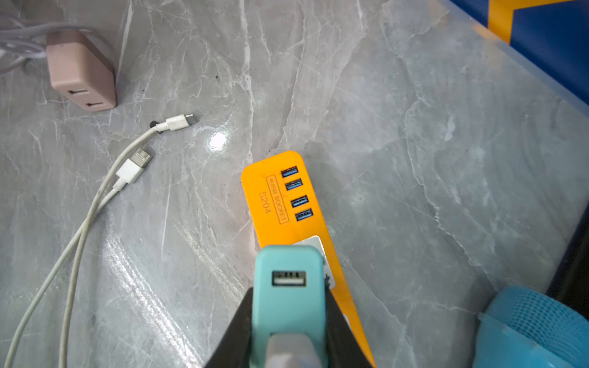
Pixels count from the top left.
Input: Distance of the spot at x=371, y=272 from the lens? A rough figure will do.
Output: roughly 169 mm
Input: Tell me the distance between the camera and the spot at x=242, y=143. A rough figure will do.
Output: roughly 190 mm
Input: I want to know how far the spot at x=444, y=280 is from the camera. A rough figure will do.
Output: roughly 167 mm
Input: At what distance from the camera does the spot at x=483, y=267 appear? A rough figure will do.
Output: roughly 169 mm
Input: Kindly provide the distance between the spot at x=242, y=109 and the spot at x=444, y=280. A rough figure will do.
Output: roughly 221 mm
